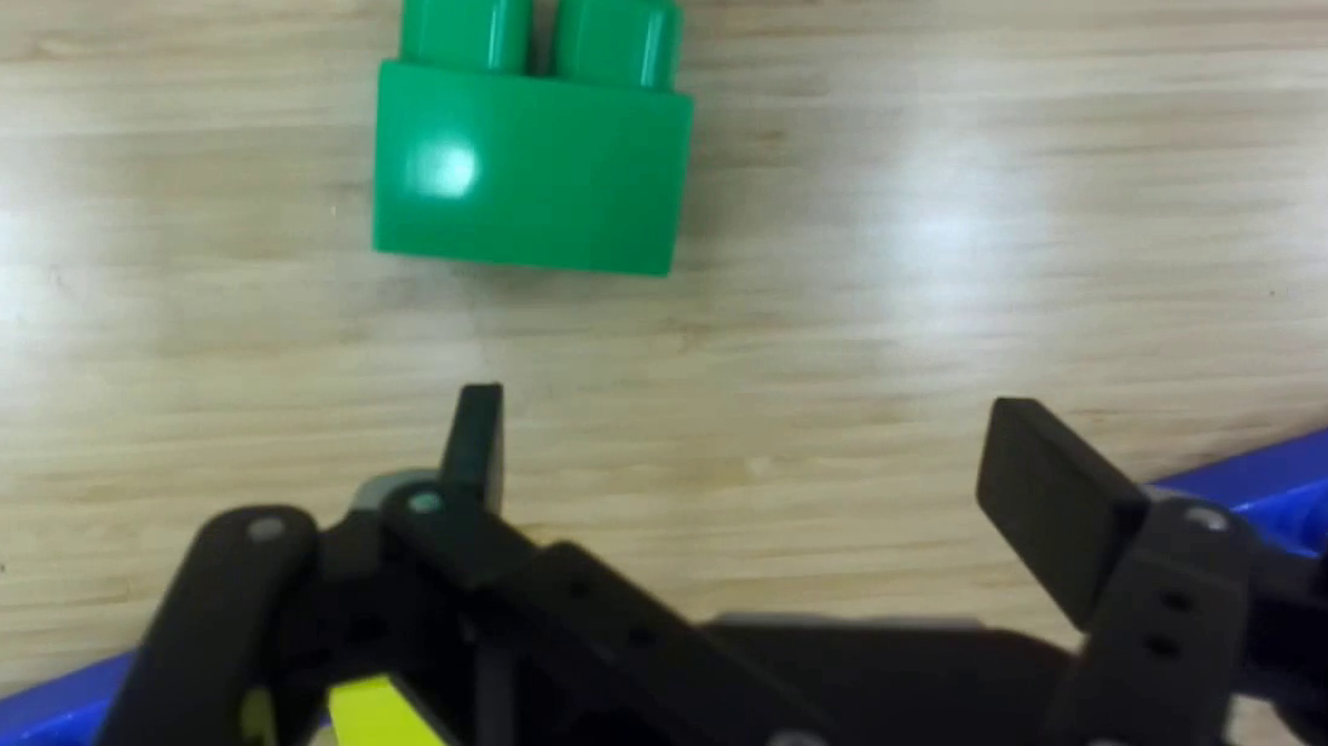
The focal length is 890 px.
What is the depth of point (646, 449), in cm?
24.1
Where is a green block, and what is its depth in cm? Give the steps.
Pixel: (543, 171)
Edge pixels: (378, 100), (690, 134)
Size in pixels = √((690 − 378)² + (134 − 100)²) = 314 px
True size ≈ 6.3 cm
Distance from the camera = focal length × true size / size in pixels = 890 × 6.3 / 314 = 17.9 cm
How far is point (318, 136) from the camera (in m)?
0.21
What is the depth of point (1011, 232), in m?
0.23
